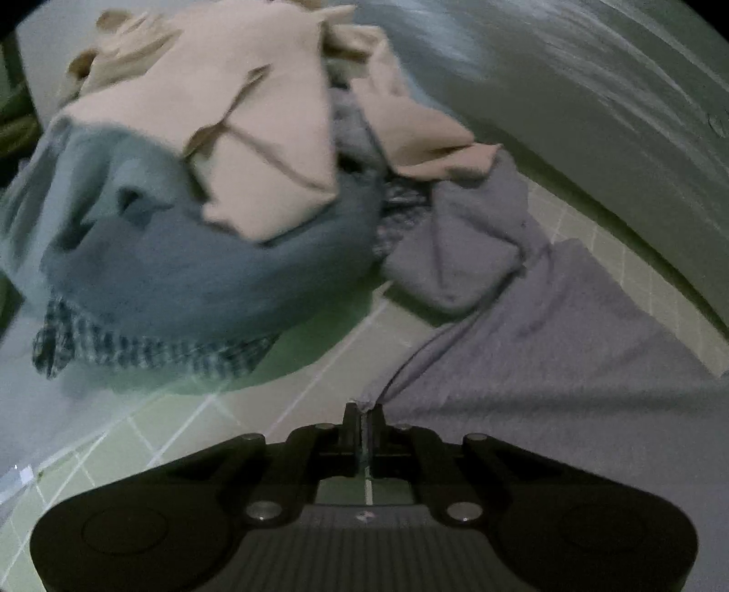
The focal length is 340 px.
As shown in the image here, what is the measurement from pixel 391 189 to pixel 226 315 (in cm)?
16.4

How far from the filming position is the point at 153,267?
0.479ft

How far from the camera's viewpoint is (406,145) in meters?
0.239

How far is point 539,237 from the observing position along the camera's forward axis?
0.872 ft

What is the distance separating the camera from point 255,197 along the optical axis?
0.157m

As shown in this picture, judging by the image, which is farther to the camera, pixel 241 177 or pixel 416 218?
pixel 416 218

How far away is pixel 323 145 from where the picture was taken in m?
0.170

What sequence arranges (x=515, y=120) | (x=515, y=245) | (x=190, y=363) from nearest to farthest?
(x=190, y=363) < (x=515, y=245) < (x=515, y=120)

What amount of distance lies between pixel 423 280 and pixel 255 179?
113 mm

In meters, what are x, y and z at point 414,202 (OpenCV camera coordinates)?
(0.036, -0.094, 0.250)

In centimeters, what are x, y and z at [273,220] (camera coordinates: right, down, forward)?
(-4.7, -5.2, 15.9)

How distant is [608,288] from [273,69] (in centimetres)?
30.3

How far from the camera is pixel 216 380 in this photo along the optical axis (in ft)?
0.601

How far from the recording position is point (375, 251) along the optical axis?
0.210m

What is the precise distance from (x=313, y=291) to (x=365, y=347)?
4.9 centimetres

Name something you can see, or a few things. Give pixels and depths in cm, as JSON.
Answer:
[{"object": "bed", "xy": [151, 433], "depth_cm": 16.1}, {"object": "grey garment", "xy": [570, 346], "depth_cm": 20.6}]

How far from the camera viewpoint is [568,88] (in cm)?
22.4

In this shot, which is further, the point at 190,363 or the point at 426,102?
the point at 426,102
